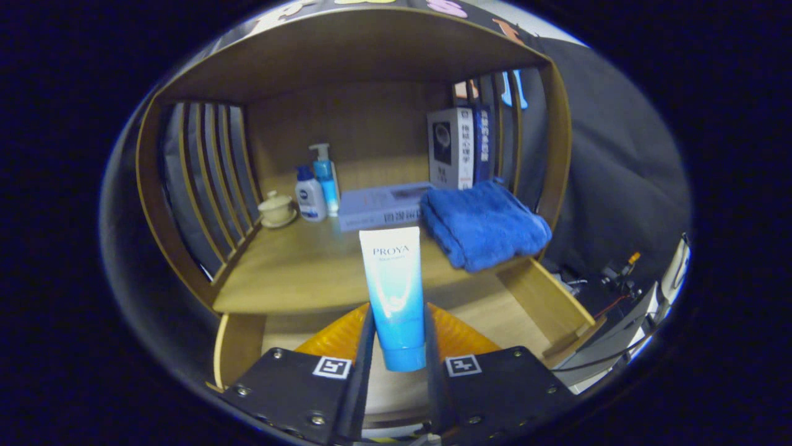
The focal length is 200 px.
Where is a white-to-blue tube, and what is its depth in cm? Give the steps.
Pixel: (388, 245)
Endpoints: (370, 302), (422, 298)
Span in pixels = sqrt((422 - 370)^2 + (302 - 298)^2) = 52 px
Real span: about 3.4 cm
Depth = focal length * real span / span in pixels = 200 * 3.4 / 52 = 13.1 cm
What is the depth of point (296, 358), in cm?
6.0
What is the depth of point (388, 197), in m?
0.432
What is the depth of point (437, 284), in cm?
24.5
